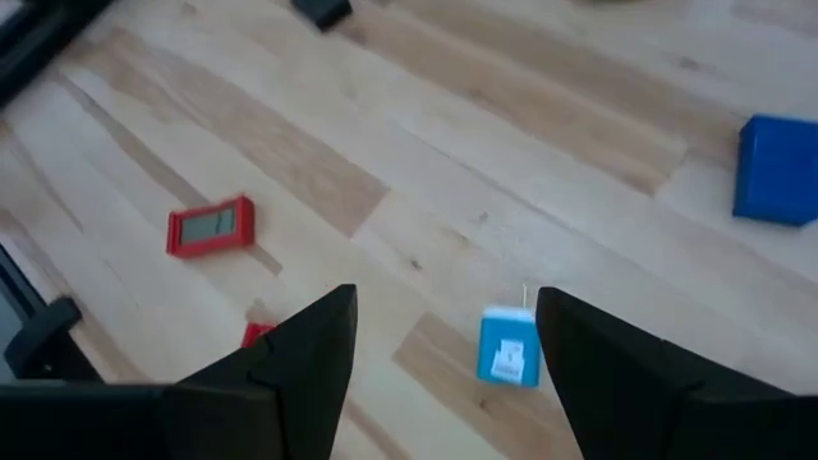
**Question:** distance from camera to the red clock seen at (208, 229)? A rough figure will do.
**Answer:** about 305 millimeters

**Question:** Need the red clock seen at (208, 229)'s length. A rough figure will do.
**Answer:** about 65 millimeters

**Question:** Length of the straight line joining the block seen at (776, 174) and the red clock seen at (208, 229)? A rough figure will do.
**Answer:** about 363 millimeters

